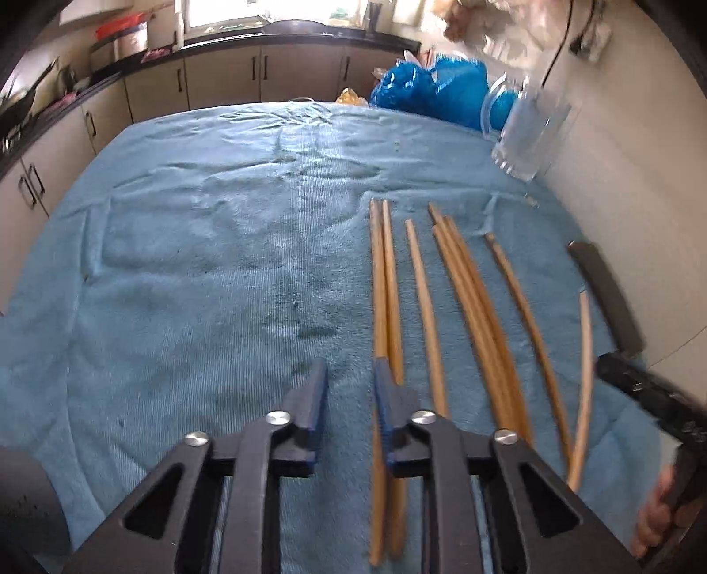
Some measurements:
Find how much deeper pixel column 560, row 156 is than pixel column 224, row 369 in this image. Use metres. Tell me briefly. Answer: Estimated 0.260 m.
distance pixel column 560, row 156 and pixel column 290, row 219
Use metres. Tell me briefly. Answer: Looks like 0.576 m.
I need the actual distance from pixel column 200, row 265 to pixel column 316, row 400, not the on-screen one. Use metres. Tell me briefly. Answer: I get 0.119 m.
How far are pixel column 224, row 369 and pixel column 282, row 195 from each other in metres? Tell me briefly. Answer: Estimated: 0.141 m.
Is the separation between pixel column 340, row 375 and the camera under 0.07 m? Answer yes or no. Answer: No.
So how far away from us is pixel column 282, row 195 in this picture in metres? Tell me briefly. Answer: The camera is 0.201 m from pixel column 282, row 195.
